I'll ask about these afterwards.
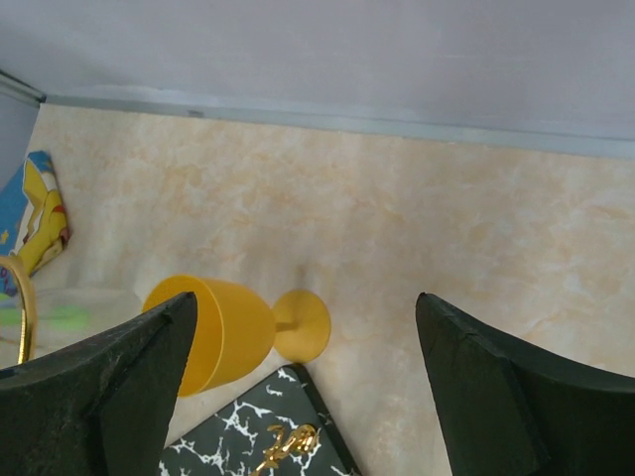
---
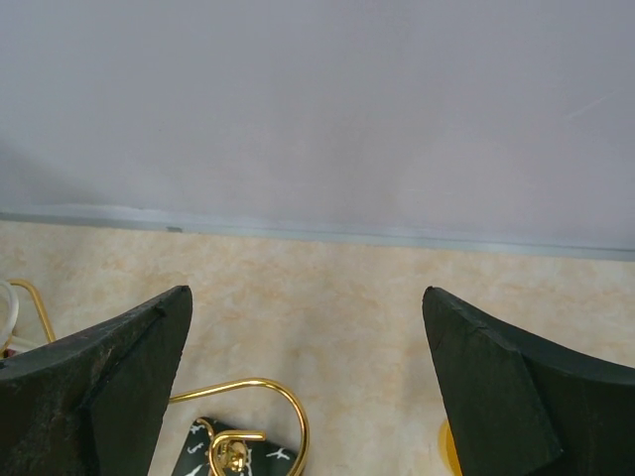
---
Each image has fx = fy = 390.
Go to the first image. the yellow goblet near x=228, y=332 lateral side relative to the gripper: left
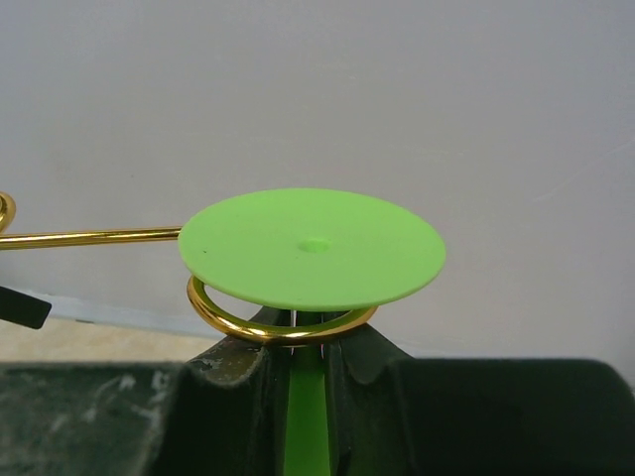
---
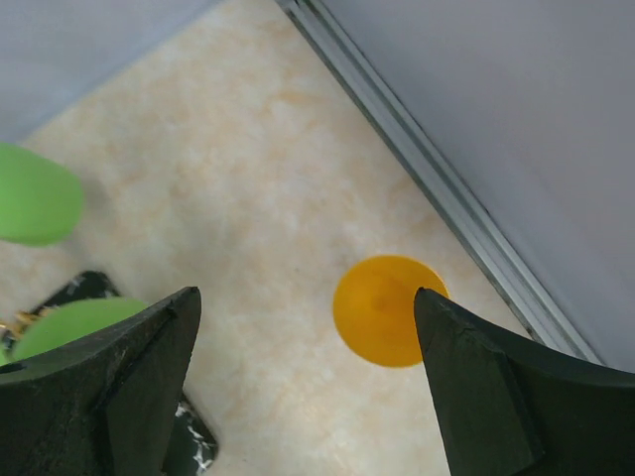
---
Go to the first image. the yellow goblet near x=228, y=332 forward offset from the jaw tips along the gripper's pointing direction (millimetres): 36
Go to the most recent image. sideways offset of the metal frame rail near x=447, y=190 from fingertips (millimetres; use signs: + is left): -158
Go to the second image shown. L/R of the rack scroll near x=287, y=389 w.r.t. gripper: left
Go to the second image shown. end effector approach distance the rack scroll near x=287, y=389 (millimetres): 81
